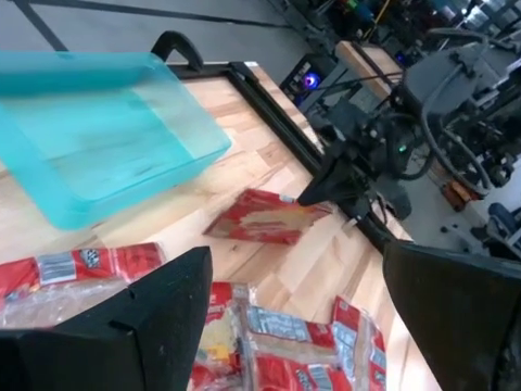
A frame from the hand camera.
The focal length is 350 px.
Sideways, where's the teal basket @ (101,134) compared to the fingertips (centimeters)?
22.5 to the left
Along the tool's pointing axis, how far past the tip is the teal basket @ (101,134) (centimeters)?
36.4
